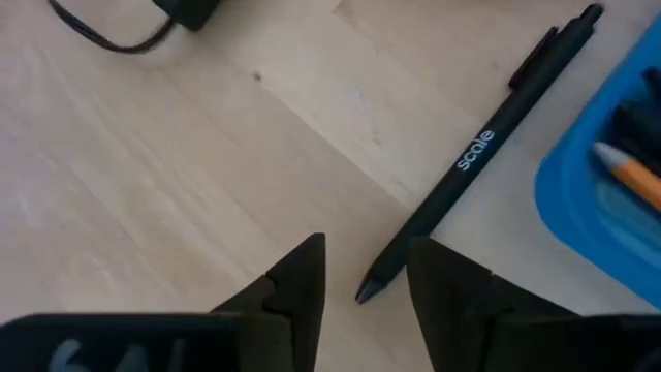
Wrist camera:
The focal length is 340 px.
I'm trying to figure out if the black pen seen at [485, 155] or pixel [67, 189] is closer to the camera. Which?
The black pen seen at [485, 155]
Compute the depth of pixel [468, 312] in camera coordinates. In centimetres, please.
About 6.6 cm
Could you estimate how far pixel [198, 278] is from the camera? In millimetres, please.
About 145 mm
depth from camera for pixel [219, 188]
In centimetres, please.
About 14.8 cm
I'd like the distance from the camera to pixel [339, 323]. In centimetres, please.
About 13.3 cm
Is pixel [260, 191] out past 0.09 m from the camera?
Yes
